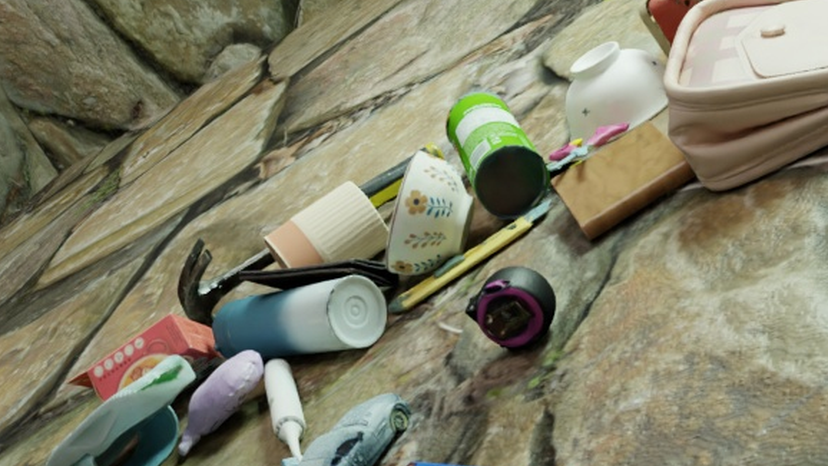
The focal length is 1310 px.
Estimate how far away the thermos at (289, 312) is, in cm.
122.0
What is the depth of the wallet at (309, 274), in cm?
122.2
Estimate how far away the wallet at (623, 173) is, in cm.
107.4
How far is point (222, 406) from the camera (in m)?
1.16
